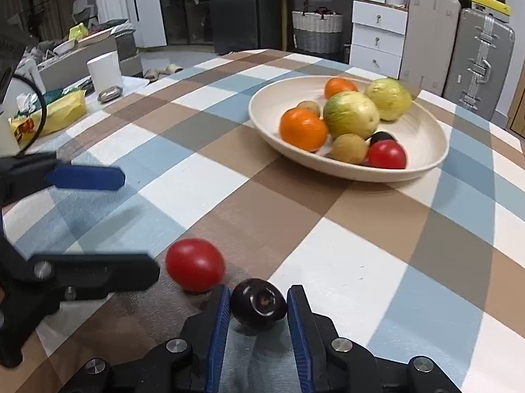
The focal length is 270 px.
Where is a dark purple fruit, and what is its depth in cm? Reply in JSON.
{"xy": [258, 304], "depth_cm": 12.3}
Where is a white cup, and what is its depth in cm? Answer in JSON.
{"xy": [104, 70], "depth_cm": 59.9}
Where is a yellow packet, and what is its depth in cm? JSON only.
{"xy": [49, 117], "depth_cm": 50.0}
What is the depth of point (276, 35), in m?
1.847
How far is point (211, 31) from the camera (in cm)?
212.1
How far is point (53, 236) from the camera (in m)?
0.191
